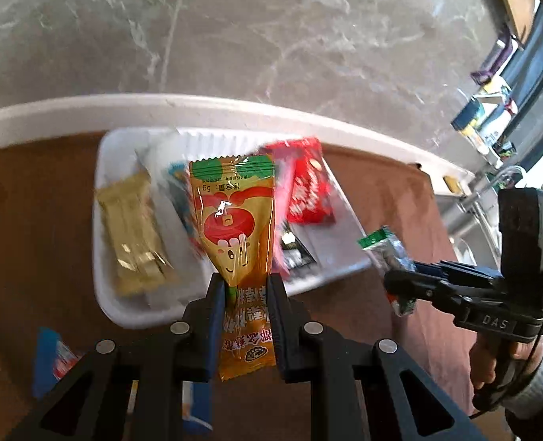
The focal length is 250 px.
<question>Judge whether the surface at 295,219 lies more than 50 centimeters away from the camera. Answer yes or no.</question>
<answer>No</answer>
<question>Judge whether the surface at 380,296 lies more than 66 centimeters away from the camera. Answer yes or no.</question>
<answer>No</answer>
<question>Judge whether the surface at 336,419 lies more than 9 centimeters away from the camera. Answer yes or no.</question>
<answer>No</answer>
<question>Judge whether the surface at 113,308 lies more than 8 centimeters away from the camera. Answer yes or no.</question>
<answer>Yes</answer>
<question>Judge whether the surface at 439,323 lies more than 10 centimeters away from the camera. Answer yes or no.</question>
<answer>Yes</answer>
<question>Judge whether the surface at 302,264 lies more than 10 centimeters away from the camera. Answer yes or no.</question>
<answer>Yes</answer>
